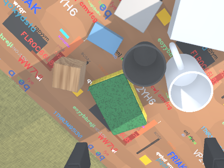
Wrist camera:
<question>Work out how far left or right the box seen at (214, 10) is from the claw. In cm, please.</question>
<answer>For the box seen at (214, 10): 10.4 centimetres right.</answer>
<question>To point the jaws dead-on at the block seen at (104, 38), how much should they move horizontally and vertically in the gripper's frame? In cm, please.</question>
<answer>6.6 centimetres left and 2.4 centimetres up.</answer>
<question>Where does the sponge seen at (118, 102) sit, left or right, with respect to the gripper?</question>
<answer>Left, judging by the image.</answer>
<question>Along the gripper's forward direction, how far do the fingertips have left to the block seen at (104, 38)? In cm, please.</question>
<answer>The block seen at (104, 38): 28.3 centimetres.</answer>
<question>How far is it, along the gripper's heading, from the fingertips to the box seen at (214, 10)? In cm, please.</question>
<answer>Roughly 22.6 centimetres ahead of the tips.</answer>
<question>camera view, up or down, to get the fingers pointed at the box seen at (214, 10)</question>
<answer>The gripper should go up.</answer>
